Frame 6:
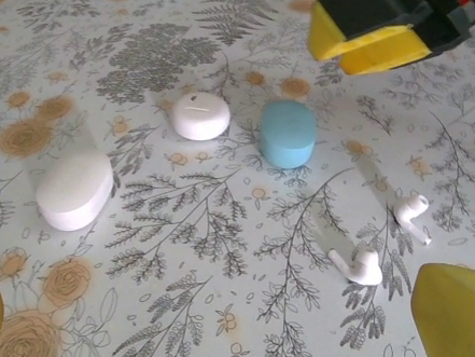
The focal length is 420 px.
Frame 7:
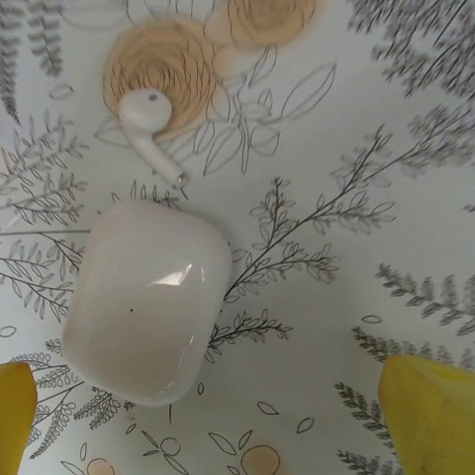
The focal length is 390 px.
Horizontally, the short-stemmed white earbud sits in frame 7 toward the left.
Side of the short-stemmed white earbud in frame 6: right.
